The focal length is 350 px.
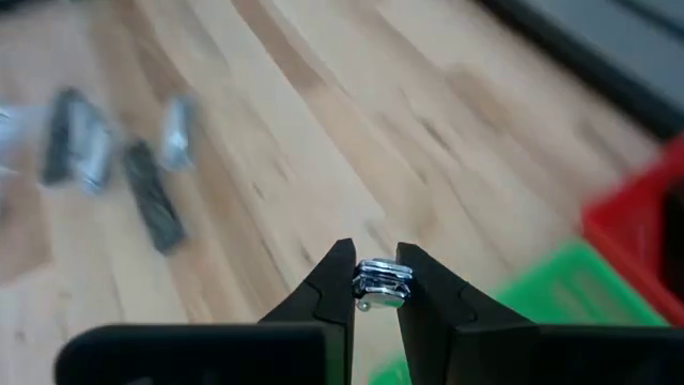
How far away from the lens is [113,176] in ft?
1.089

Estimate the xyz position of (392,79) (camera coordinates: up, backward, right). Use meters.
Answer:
(0.115, -0.351, 0.051)

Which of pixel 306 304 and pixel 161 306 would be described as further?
pixel 161 306

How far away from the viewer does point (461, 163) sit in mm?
301

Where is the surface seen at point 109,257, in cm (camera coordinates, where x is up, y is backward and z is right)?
(-5.4, -29.5, -19.9)

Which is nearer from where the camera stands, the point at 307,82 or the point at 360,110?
the point at 360,110

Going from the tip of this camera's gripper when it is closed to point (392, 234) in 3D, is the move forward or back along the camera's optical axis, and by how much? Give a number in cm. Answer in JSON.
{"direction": "forward", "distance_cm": 17.0}

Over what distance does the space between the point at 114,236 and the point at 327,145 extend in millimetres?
204

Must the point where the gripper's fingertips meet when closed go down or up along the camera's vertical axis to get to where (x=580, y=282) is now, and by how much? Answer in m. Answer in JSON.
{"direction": "down", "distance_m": 0.036}

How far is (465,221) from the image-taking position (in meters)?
0.278

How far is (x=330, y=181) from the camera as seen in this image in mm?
306

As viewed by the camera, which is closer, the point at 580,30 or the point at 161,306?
the point at 161,306

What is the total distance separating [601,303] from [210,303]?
0.266m

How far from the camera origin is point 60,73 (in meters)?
0.406

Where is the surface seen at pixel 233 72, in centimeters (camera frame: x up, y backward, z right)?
(13.3, -37.8, -11.8)

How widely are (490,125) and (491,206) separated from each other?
8.1 cm

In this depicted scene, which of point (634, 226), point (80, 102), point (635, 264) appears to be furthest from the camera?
point (80, 102)

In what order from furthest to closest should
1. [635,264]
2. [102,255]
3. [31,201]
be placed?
[31,201] > [102,255] > [635,264]

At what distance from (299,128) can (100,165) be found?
0.639 feet

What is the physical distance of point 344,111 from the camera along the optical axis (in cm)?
33.9

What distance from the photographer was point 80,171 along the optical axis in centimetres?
33.6

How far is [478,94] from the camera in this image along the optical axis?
332mm

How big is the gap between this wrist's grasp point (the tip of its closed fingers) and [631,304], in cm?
17.4

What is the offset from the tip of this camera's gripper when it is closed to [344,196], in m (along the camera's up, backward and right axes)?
(0.016, -0.189, -0.008)

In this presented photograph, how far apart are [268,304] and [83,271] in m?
0.166

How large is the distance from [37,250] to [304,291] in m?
0.352

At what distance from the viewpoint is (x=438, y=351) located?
67 millimetres
